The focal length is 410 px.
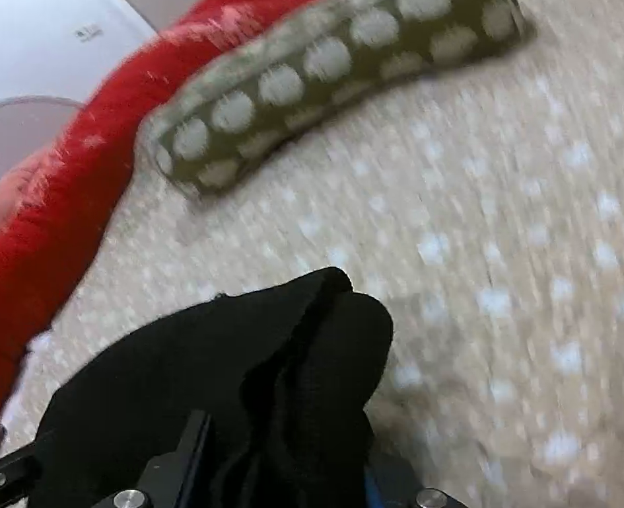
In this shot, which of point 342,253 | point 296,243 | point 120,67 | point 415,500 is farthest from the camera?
point 120,67

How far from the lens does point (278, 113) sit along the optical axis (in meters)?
0.359

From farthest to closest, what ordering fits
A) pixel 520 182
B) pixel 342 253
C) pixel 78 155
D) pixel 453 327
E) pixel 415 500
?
1. pixel 78 155
2. pixel 342 253
3. pixel 520 182
4. pixel 453 327
5. pixel 415 500

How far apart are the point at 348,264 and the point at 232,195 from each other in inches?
8.61

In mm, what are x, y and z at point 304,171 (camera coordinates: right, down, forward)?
(-6, -69, 337)

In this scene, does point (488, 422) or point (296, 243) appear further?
point (296, 243)

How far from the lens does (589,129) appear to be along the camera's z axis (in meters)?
0.177

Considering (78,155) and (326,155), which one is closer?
(326,155)

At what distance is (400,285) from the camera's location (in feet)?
0.609

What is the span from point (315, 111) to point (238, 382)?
0.303 meters

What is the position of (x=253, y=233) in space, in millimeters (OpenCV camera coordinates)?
(-45, -16, 311)

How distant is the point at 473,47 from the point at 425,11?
5.1cm

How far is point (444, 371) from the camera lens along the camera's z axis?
14.1 centimetres

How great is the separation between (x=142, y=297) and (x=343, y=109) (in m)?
0.262

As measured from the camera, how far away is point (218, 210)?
0.398m

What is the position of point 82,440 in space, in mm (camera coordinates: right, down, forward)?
(-85, 67, 122)

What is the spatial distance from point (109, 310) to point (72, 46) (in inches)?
77.34

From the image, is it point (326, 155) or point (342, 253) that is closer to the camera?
point (342, 253)

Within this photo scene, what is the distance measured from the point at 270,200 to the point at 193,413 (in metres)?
0.249

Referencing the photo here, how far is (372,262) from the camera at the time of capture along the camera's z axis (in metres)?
0.208

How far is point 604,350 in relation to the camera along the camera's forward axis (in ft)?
0.353

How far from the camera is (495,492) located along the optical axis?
98 millimetres

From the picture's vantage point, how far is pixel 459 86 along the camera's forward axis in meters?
0.292
